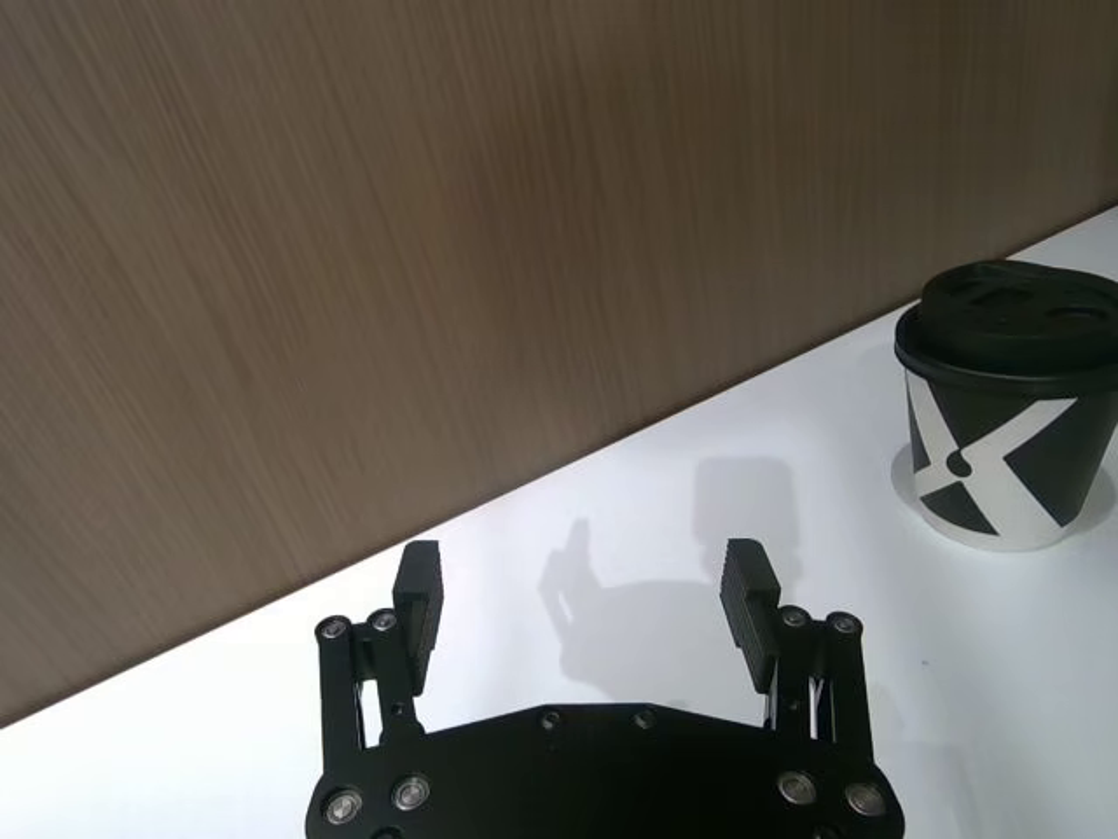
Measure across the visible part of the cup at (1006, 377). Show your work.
True size ≈ 12.2 cm
Opposite edges: (1006, 261), (1006, 549)
Apparent size = 549 - 261 = 288 px
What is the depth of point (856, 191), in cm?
45.9
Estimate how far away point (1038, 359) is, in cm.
24.5
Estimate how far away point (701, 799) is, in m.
0.102
